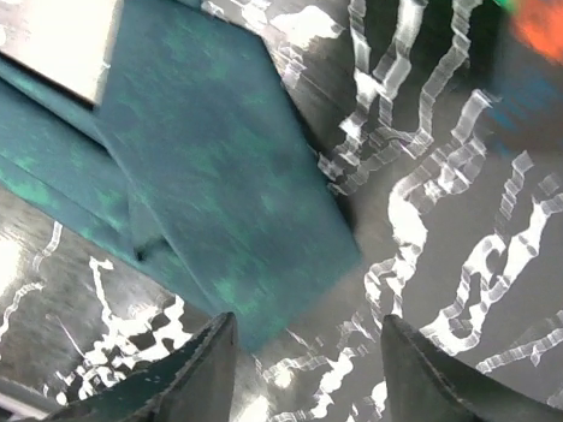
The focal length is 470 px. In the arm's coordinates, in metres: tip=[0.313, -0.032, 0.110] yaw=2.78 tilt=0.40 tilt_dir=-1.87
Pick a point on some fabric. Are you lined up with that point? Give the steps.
Fabric: at (190, 177)
Where the gripper would land: (315, 219)
Error right in the image ≈ -0.056 m
Error up in the image ≈ 0.023 m
Image right, in the arm's axes = (cos(yaw), sin(yaw)) = (cos(2.78), sin(2.78)) = (-0.935, 0.354)
Image up, in the arm's axes = (-sin(yaw), cos(yaw)) = (-0.354, -0.935)
Move = error right · image right + error up · image up = -0.056 · (-0.935, 0.354) + 0.023 · (-0.354, -0.935) = (0.044, -0.041) m
New position = tip + move = (0.313, -0.032) + (0.044, -0.041) = (0.357, -0.073) m
Length of the move = √(0.044² + (-0.041)²) = 0.060 m
Lined up (within 0.02 m)? 0.060 ≥ 0.02, so no
